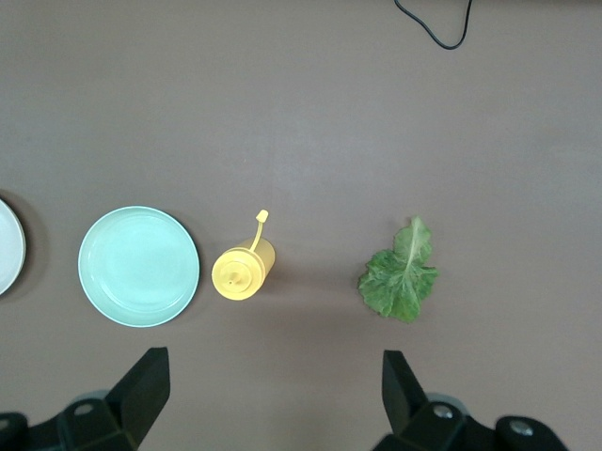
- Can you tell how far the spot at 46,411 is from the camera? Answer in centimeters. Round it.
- Roughly 63 cm.
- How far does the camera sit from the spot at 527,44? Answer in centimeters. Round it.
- Roughly 57 cm.
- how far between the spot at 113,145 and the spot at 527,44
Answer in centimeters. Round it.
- Roughly 69 cm.
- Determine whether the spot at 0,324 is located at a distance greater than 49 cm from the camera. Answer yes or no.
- Yes.
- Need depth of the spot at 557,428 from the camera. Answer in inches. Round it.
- Roughly 24 in.
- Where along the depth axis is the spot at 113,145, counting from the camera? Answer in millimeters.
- Roughly 597 mm.
